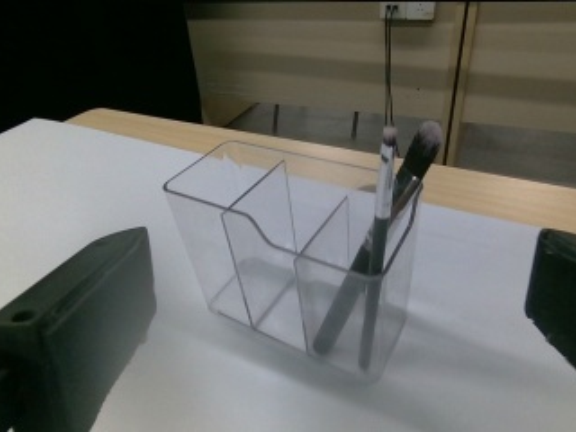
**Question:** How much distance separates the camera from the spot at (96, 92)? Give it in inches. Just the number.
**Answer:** 45.2

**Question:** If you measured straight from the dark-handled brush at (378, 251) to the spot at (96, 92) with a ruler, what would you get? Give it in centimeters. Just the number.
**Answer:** 120.8

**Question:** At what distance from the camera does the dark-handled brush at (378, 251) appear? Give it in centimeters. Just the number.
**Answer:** 16.2

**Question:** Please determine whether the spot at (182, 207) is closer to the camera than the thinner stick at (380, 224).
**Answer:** Nope.

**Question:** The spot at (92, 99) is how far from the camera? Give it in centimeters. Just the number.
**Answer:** 114.7

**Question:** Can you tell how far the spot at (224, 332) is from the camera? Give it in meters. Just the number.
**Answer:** 0.258

